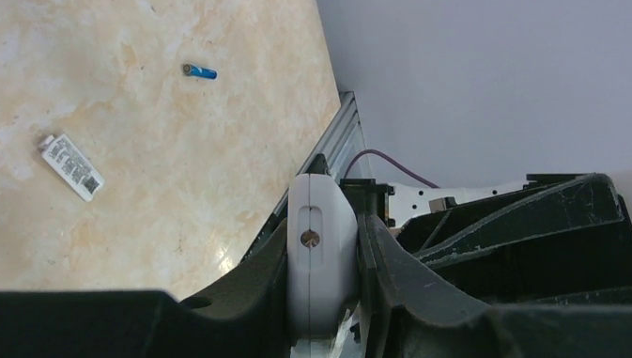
Tell me the distance from the camera to the point at <349, 137>. Use m. About 0.86 metres
Need the closer of the point at <470, 280> and the point at <362, 228> to the camera. The point at <362, 228>
What's the distance between the point at <362, 219> and the point at <349, 137>? Use m. About 0.72 metres
camera to the point at <623, 299> distance pls
Use m. About 0.16 metres
Let me know the depth of the point at <282, 195>. Use m. About 0.62 metres
Report the depth value at the point at <334, 105>. Use m. About 0.80 metres
